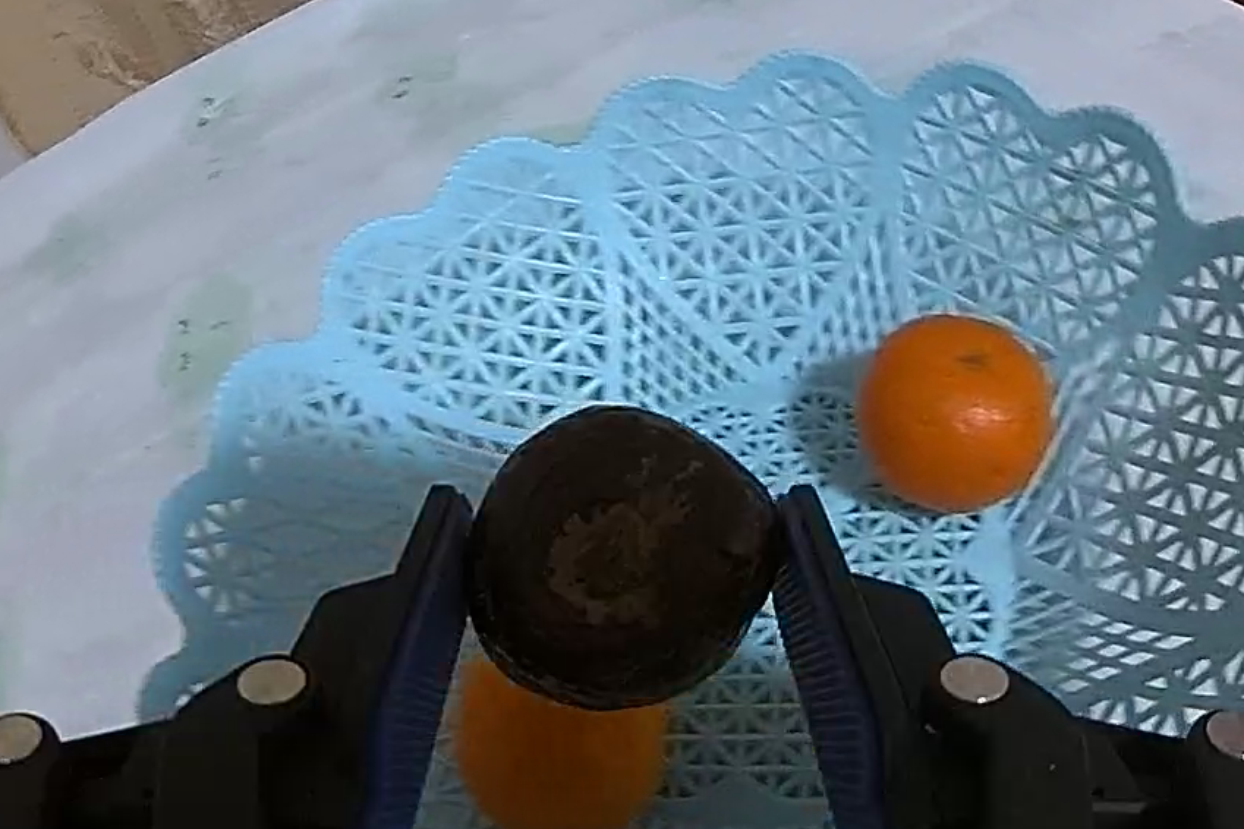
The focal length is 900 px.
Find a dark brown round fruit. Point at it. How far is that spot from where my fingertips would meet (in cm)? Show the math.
Where the fingertips would meet: at (622, 535), depth ~ 12.9 cm
Dark brown round fruit: at (620, 545), depth ~ 10.7 cm
Forward = object depth - fingertip depth = 10.7 - 12.9 = -2.2 cm
Right of the fingertips ~ 0.0 cm
Down from the fingertips ~ -0.5 cm
Straight-line distance = sqrt(forward**2 + right**2 + down**2) = sqrt((-2.2)**2 + 0.0**2 + (-0.5)**2) = 2.3 cm
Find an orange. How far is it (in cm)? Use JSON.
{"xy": [954, 407], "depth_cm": 15.2}
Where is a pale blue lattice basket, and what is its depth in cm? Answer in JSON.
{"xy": [677, 216], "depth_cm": 22.4}
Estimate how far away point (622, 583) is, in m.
0.106
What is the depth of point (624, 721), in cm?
12.8
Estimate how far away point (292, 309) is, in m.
0.305
